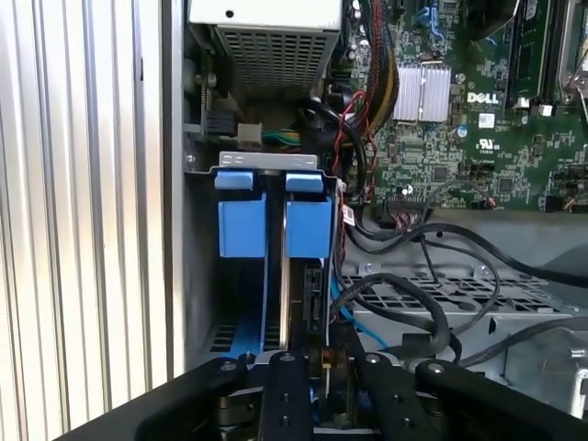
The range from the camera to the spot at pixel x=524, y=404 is 3 in.
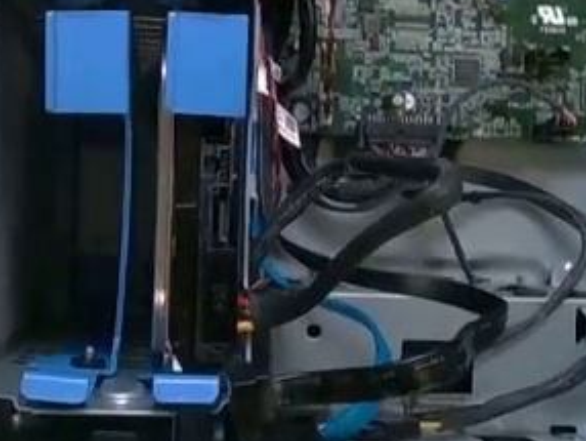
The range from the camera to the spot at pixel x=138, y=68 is 8 in.
